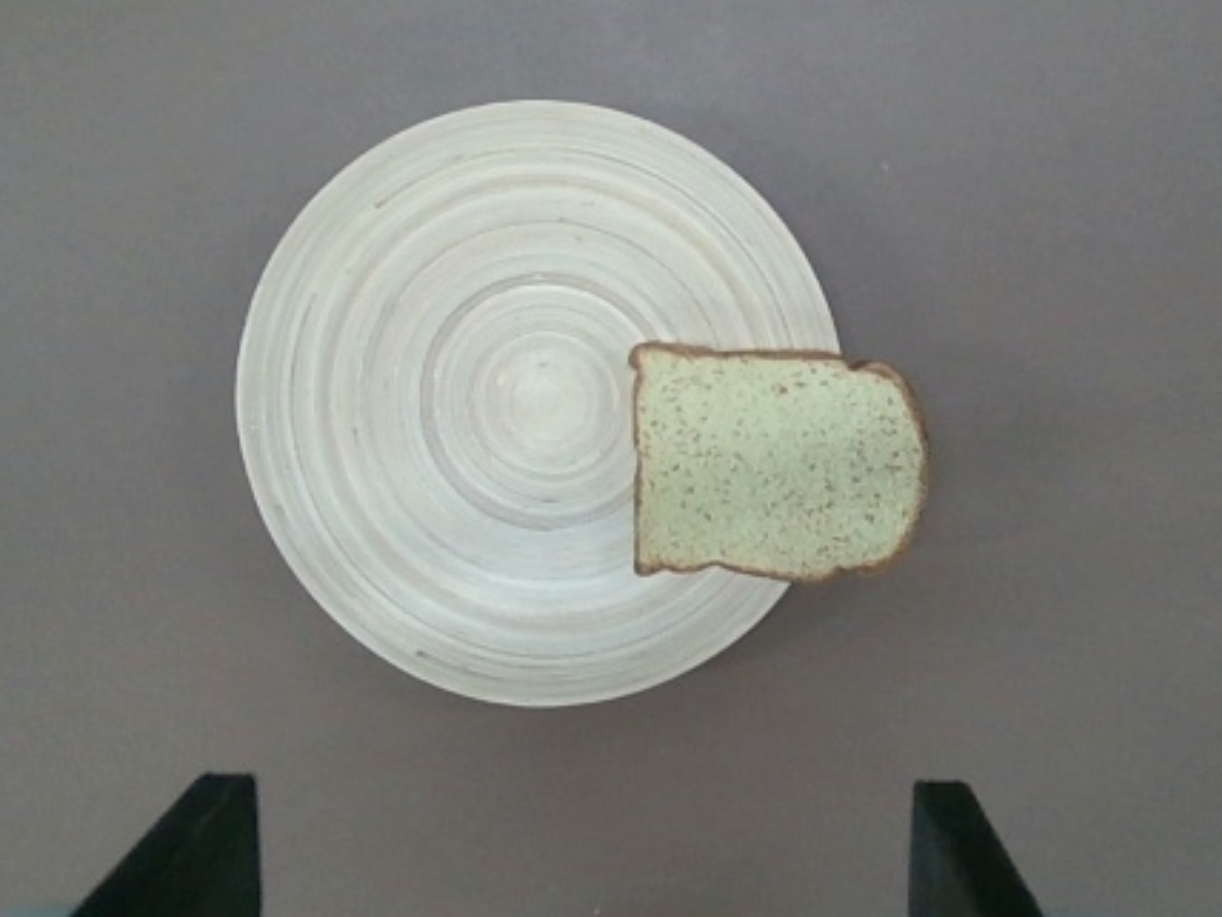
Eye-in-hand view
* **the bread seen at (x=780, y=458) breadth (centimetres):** 13.9
